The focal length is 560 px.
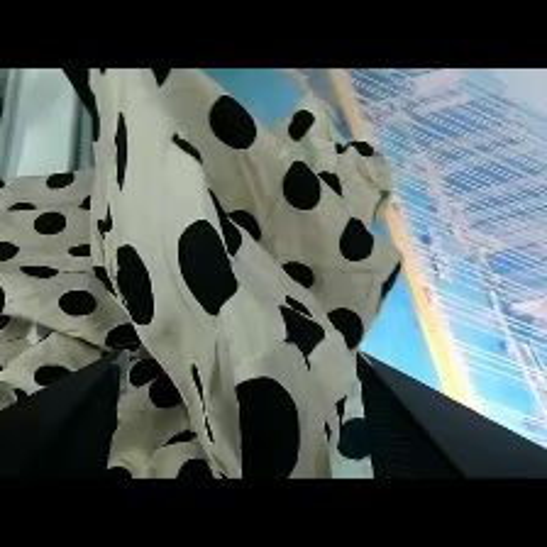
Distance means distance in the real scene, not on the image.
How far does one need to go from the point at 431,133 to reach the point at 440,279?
0.16 m

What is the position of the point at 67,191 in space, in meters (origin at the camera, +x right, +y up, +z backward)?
(-0.175, 0.115, -0.578)

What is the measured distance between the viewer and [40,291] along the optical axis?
464 mm

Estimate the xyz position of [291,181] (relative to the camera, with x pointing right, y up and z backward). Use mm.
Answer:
(36, 80, -368)

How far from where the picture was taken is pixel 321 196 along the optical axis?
14.65 inches

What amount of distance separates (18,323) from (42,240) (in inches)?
3.29

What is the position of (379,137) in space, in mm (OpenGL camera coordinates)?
(133, 154, -520)

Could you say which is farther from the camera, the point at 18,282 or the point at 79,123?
the point at 79,123

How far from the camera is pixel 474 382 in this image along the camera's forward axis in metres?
0.38

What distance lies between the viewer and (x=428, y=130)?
1.683ft

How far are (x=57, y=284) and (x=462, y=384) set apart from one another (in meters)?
0.33

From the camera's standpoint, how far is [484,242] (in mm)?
439

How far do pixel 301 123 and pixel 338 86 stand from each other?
0.13 metres

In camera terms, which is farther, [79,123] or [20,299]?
[79,123]

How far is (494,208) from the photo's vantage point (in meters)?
0.45

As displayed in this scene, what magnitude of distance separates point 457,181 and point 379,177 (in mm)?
74

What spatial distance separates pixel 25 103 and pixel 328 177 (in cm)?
44.4

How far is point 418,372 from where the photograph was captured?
391mm

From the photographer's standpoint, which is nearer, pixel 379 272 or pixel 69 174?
pixel 379 272

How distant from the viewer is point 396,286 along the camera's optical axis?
435 mm

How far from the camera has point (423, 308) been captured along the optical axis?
0.42m
